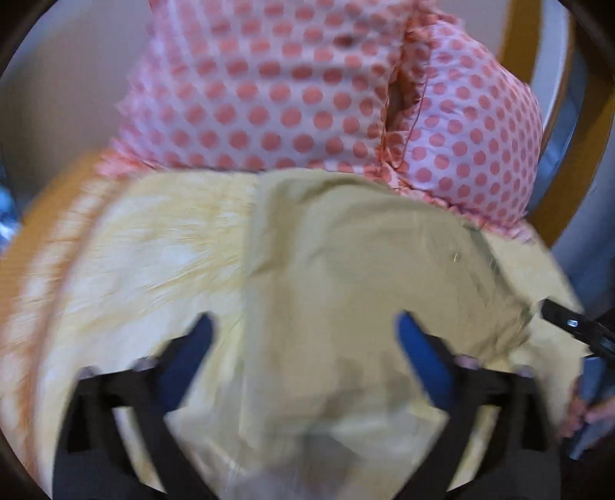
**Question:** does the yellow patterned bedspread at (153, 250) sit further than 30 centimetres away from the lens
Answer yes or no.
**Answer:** no

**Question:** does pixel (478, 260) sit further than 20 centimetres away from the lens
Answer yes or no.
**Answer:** yes

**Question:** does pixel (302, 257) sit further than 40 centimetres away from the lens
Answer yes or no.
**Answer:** no

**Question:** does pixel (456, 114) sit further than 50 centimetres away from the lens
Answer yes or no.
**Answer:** no

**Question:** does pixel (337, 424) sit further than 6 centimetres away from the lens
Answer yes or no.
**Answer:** yes

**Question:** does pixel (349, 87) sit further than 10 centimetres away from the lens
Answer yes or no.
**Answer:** yes

